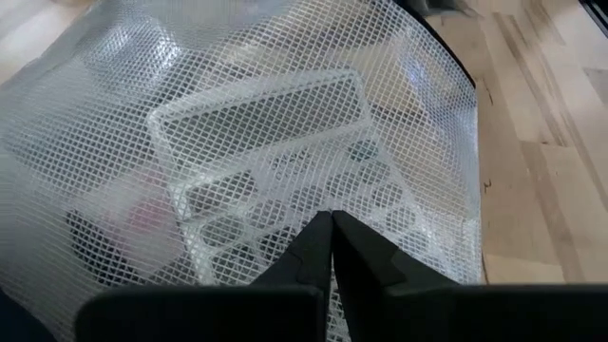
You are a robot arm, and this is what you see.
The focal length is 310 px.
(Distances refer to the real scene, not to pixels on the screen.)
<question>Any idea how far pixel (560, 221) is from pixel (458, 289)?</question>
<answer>21.9 cm</answer>
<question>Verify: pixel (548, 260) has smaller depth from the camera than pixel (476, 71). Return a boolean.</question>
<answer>True</answer>
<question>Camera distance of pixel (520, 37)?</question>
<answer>33.3 cm</answer>
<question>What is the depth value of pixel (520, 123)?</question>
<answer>25.2 cm</answer>
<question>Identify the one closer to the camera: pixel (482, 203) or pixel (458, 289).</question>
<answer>Pixel (458, 289)</answer>
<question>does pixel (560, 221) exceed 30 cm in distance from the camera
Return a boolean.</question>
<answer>False</answer>
